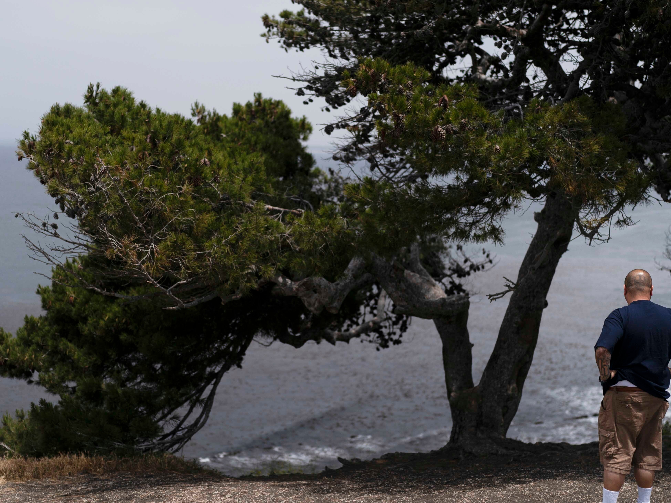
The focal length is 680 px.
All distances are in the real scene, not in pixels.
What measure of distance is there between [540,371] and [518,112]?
16560 millimetres

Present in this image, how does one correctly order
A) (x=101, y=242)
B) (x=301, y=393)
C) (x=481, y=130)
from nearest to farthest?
(x=481, y=130) < (x=101, y=242) < (x=301, y=393)

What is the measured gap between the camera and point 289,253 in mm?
7579

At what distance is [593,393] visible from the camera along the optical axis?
20.7 meters

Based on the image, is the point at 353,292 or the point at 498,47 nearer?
the point at 498,47

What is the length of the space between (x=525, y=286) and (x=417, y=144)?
3729 millimetres

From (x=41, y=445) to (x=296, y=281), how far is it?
155 inches

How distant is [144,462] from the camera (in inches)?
313

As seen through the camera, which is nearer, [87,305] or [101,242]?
[101,242]

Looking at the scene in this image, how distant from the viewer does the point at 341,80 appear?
6930mm

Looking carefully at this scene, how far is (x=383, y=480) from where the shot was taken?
656cm

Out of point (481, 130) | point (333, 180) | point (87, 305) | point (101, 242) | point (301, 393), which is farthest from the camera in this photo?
point (301, 393)

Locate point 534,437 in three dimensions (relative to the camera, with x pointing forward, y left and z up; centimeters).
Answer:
(1718, -510, -477)

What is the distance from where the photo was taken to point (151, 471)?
7600 millimetres

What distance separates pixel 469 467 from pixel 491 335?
1795 cm

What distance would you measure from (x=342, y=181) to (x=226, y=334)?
2.89m

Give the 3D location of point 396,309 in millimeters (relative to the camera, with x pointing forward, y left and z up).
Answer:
(9495, -864, -818)

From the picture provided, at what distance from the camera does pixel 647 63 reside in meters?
6.82

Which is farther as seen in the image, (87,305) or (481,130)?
(87,305)

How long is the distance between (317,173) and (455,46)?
2.96 m

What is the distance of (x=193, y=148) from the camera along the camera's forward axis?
6925mm

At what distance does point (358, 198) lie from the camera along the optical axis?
257 inches

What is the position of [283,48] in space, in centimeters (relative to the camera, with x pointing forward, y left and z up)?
(952, 72, 286)
